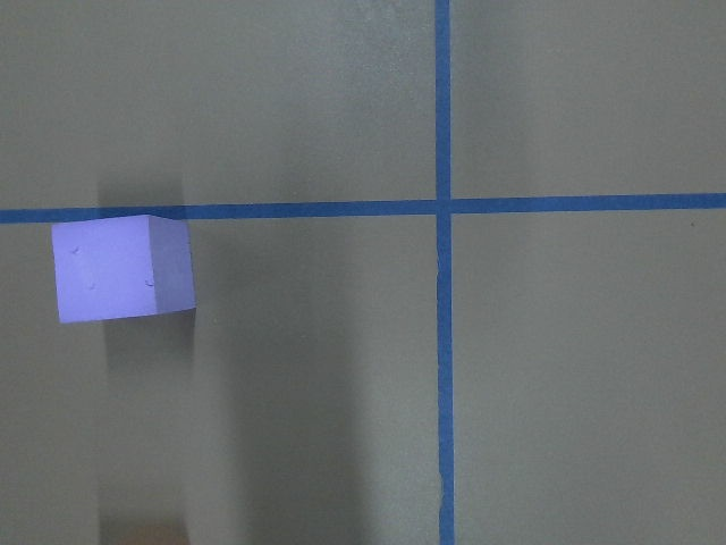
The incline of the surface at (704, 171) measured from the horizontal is 0°.
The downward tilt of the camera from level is 87°.
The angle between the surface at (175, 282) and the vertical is 0°.
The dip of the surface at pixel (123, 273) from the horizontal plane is 1°.
